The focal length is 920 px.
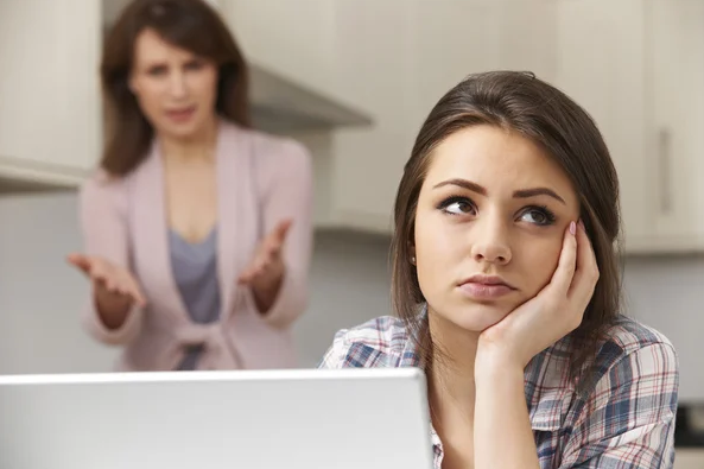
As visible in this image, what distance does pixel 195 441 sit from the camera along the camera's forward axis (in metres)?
0.61

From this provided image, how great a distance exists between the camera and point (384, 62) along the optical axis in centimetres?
271

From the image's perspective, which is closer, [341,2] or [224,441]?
[224,441]

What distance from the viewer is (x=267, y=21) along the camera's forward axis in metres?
2.65

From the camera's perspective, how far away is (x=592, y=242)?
3.46 ft

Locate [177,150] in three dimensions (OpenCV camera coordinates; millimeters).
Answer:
(-457, -221, 2412)

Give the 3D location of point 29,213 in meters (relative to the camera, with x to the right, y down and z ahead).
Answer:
(-0.96, -0.06, 2.72)

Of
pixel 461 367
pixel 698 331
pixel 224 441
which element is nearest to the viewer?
pixel 224 441

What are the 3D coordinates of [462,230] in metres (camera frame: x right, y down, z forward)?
(0.12, 0.00, 0.98)

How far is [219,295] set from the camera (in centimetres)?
239

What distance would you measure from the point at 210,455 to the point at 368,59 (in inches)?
86.8

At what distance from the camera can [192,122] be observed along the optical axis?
7.83ft

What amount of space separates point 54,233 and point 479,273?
2.02 m

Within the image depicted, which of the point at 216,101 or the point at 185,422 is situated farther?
the point at 216,101

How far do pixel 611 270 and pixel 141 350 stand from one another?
1.58 m

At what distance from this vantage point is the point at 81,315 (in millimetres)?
2511

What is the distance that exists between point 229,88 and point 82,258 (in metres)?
0.64

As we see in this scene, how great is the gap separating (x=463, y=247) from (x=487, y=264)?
0.04 m

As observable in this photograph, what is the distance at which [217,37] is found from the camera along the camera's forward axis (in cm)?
242

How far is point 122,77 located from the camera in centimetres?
238

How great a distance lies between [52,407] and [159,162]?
5.99 ft

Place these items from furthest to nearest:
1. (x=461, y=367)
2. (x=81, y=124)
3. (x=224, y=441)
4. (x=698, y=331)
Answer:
(x=698, y=331) → (x=81, y=124) → (x=461, y=367) → (x=224, y=441)
